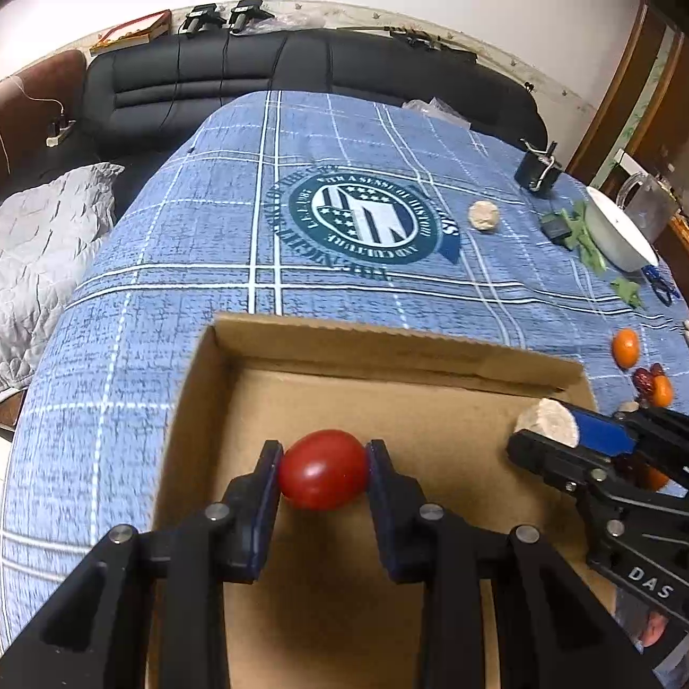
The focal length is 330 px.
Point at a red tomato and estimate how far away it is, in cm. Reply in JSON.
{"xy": [322, 472], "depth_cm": 9.7}
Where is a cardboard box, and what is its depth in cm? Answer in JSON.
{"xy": [322, 620], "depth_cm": 10.1}
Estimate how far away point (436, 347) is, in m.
0.14
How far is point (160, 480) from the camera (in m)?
0.09
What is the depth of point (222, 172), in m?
0.23
